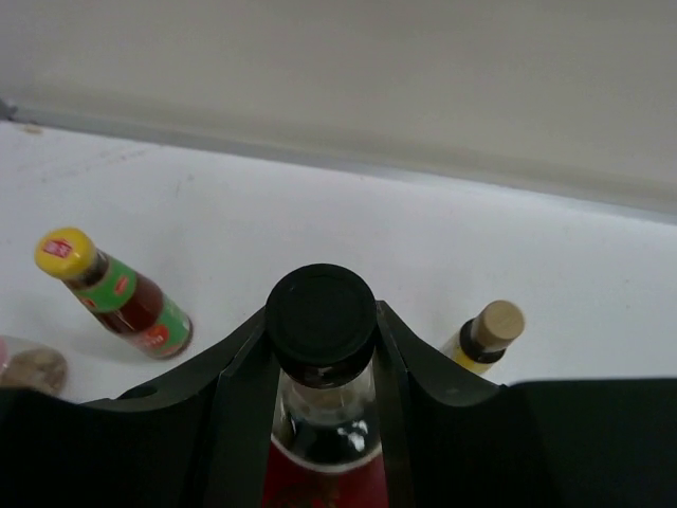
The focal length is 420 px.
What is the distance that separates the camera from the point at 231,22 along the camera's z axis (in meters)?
0.406

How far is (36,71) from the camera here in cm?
52.9

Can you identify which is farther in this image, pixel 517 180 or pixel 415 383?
pixel 517 180

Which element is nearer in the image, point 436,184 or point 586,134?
point 586,134

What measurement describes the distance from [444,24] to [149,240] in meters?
0.383

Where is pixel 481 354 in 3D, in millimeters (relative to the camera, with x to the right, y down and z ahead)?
(104, 71, 305)

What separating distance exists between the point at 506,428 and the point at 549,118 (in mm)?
470

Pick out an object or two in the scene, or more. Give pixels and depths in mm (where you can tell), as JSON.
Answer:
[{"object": "tall clear bottle", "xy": [319, 311]}, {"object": "cream-topped yellow bottle", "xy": [487, 333], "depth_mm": 282}]

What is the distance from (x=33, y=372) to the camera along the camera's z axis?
38.7cm

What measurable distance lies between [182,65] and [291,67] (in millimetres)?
131

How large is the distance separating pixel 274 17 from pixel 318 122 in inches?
5.40

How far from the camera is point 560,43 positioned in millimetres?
357

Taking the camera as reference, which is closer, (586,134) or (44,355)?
(44,355)

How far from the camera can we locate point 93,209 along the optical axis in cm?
50.2

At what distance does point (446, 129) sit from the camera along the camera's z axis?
47.5cm

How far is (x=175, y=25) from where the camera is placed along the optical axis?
0.423 metres

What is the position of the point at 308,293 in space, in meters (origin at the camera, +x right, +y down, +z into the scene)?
(-0.009, 0.010, 0.114)

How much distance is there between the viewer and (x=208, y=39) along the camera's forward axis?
0.430m
